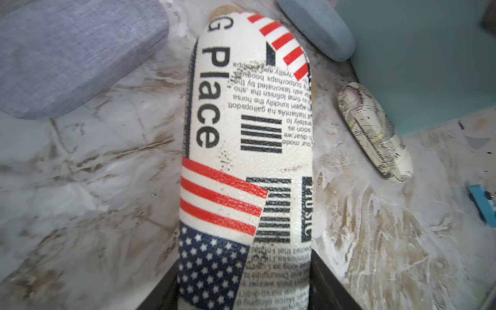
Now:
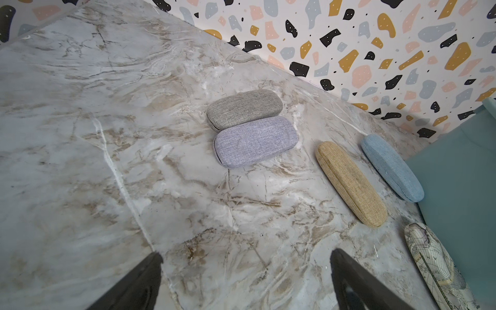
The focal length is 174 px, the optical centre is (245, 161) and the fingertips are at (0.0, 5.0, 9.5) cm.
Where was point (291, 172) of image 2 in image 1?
[179, 81]
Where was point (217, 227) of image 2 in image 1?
[65, 224]
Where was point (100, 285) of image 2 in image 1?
out of view
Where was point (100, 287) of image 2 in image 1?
out of view
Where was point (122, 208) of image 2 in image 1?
out of view
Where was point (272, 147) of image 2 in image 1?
[114, 45]
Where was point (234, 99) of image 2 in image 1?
out of view
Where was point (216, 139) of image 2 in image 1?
out of view
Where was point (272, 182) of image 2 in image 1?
[150, 108]
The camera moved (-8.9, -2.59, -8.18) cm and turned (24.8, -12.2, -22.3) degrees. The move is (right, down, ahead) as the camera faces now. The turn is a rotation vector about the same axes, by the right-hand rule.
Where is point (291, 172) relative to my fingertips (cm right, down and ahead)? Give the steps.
In image 1: (179, 81)
Lens distortion: small
Corrected for the turn = (179, 81) rotated by (-24.8, 12.2, 22.3) degrees = (239, 152)
Shift in x = 239 − 291 = -52 px
Pixels from centre = 239 − 245 = -6 px
Depth = (focal length × move right − pixels from centre × move ahead) ÷ shift = (174 × (-8.9) − (-6) × (-8.18)) ÷ (-52) = (-1548.6 − 49.08) ÷ (-52) = -1597.68 ÷ (-52) = 30.7 cm
Right of the camera = (x − centre x) × depth ÷ focal length = (291 − 245) × 30.7 ÷ 174 = 8.1 cm
Down from the camera = (y − centre y) × depth ÷ focal length = (172 − 161) × 30.7 ÷ 174 = 1.9 cm
Offset = (right, down, depth) − fingertips = (8.1, 1.9, 30.7) − (0.0, 5.0, 9.5) = (8.1, -3.1, 21.2) cm
Would closing now pinch that exact spot? no
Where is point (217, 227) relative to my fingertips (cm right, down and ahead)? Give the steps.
In image 1: (65, 224)
Lens distortion: small
Corrected for the turn = (65, 224) rotated by (-24.8, 12.2, 22.3) degrees = (84, 230)
Shift in x = 84 − 217 = -133 px
Pixels from centre = 84 − 245 = -161 px
Depth = (focal length × move right − pixels from centre × move ahead) ÷ shift = (174 × (-8.9) − (-161) × (-8.18)) ÷ (-133) = (-1548.6 − 1316.98) ÷ (-133) = -2865.58 ÷ (-133) = 21.5 cm
Right of the camera ≈ -3.5 cm
Down from the camera ≈ 7.7 cm
Offset = (right, down, depth) − fingertips = (-3.5, 7.7, 21.5) − (0.0, 5.0, 9.5) = (-3.5, 2.7, 12.0) cm
Would closing now pinch that exact spot? no
